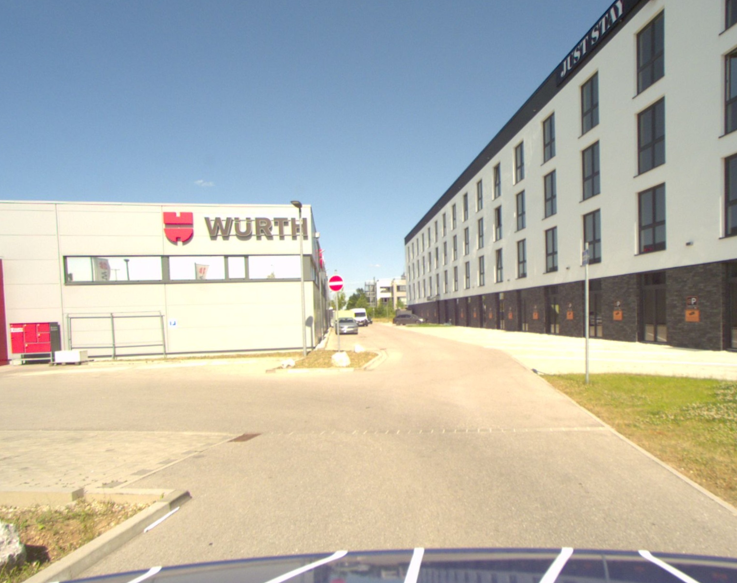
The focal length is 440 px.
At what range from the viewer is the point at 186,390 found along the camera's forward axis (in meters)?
11.7

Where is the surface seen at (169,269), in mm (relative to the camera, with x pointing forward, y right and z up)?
(20407, -8469, 858)

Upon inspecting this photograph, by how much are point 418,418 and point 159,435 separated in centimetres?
433

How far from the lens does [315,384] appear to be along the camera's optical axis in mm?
11441

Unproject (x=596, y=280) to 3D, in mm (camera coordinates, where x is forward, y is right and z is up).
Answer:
(19577, 10789, 511)

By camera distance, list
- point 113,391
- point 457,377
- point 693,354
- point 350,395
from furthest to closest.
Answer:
1. point 693,354
2. point 113,391
3. point 457,377
4. point 350,395

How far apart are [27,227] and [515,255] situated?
1009 inches

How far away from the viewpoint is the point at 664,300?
15.8 metres

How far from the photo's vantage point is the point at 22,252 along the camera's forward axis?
19983 mm

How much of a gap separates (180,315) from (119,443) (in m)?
13.6

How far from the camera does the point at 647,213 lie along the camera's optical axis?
1686cm

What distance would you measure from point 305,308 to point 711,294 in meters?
15.8

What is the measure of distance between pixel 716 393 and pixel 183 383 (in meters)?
13.1

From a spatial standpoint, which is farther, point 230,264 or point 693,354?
point 230,264

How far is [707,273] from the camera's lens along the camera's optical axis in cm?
1328

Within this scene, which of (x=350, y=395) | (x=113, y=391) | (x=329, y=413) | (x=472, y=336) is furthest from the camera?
(x=472, y=336)

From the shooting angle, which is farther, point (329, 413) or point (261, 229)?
point (261, 229)

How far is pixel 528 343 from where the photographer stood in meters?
20.4

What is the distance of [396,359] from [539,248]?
14456 millimetres

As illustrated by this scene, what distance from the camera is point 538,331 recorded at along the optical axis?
25.8 meters

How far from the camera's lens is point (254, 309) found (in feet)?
66.9

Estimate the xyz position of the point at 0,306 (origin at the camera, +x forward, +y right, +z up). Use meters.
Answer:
(19.64, -14.64, -0.74)

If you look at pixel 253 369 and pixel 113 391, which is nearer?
pixel 113 391
